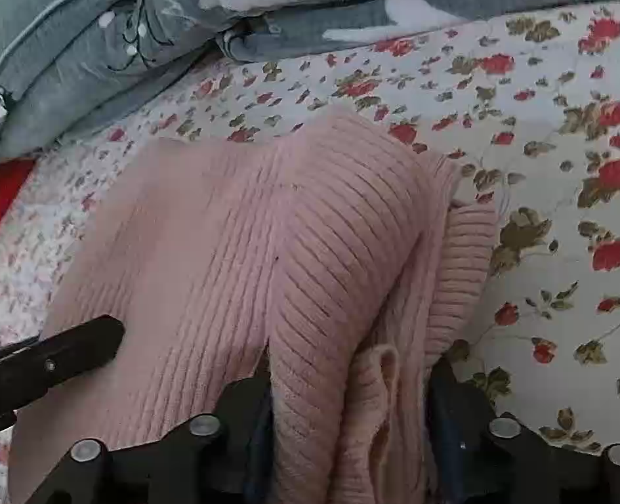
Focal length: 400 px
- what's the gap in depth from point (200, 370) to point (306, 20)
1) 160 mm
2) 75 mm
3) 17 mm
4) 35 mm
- 1
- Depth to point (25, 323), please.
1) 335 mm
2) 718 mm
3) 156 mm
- 1
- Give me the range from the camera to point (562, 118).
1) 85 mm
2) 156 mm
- 2
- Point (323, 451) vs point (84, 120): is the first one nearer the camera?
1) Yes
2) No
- 1
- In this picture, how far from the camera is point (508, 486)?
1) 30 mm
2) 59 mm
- 2
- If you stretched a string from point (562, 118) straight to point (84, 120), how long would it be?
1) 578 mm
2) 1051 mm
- 1
